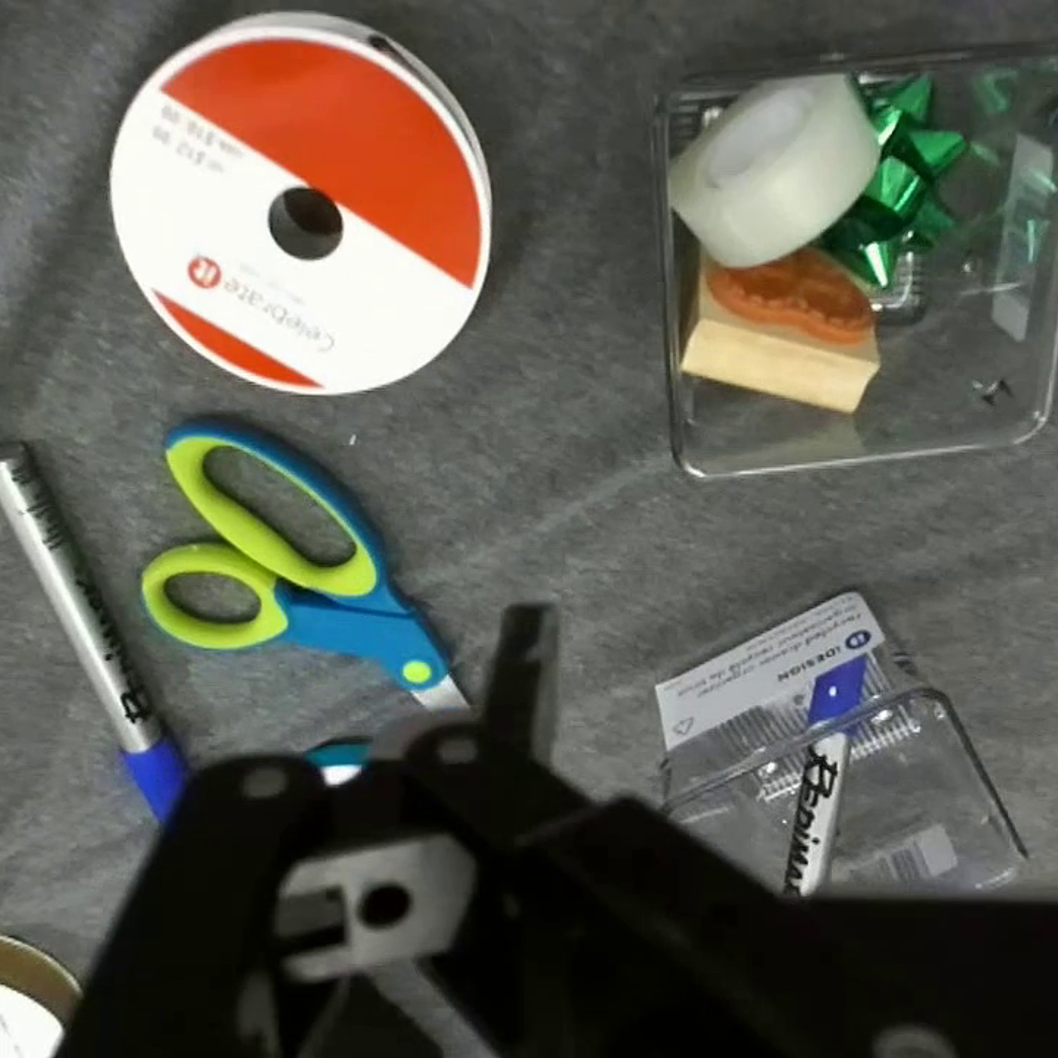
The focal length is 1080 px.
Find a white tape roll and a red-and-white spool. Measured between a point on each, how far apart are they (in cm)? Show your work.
White tape roll: at (778, 165), depth ≈ 26.3 cm
Red-and-white spool: at (384, 310), depth ≈ 30.9 cm
Offset across the image ≈ 11.1 cm
Depth offset = 30.9 − 26.3 = 4.6 cm
Distance = √(offset across the image² + depth offset²) = √(11.1² + 4.6²) = 12.0 cm
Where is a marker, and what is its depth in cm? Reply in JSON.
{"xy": [823, 788], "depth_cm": 39.8}
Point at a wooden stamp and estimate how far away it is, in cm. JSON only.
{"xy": [781, 353], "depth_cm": 28.9}
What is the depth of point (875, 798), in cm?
40.8
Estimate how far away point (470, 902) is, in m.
0.116
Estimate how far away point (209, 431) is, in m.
0.339
